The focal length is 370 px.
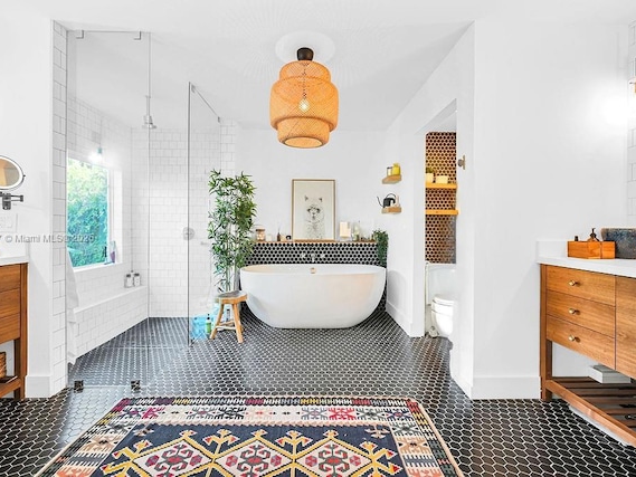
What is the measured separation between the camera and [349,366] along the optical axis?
3.12 m

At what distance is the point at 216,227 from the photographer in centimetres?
408

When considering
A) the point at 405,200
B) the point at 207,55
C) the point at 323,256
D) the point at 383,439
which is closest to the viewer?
the point at 383,439

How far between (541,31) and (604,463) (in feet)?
8.76

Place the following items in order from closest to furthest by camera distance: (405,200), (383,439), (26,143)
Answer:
1. (383,439)
2. (26,143)
3. (405,200)

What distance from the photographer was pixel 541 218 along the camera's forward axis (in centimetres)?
266

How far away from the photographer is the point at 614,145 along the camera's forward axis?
8.78 ft

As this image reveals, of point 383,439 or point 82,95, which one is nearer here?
point 383,439

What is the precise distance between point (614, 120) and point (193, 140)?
3.37 metres

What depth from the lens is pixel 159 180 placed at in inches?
120

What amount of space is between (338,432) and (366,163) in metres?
4.17

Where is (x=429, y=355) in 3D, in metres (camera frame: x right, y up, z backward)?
(1.03, -1.09, -3.48)

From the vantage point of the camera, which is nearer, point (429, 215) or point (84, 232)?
point (84, 232)

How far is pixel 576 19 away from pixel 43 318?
4.21 meters

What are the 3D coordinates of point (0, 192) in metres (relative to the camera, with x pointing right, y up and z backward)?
(-2.17, 0.31, -2.48)

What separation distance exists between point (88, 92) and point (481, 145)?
2.91m

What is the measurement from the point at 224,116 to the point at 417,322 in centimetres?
344

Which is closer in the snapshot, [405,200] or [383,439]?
[383,439]

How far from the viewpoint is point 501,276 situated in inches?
104

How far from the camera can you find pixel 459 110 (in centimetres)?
288

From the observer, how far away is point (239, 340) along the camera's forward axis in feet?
12.4

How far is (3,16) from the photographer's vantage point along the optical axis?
8.06 feet

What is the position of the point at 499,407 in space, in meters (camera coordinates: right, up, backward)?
(1.18, -1.11, -2.48)
